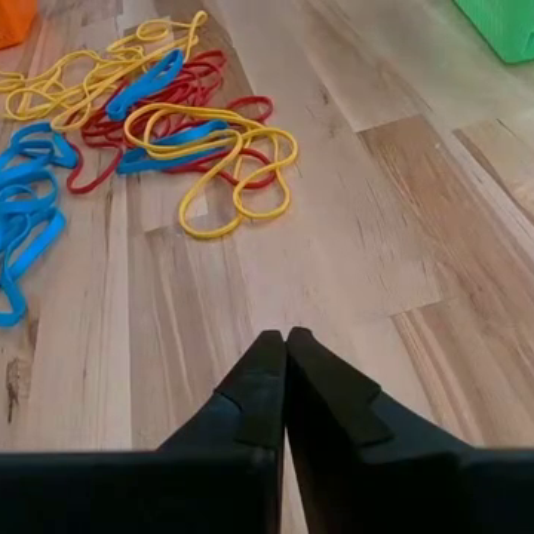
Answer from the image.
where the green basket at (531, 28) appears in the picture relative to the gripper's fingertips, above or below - above
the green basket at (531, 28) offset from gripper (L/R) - 14.2 cm right
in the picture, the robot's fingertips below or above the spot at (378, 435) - above
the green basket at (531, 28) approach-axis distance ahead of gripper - 18.5 cm
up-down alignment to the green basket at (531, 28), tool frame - 8.5 cm up
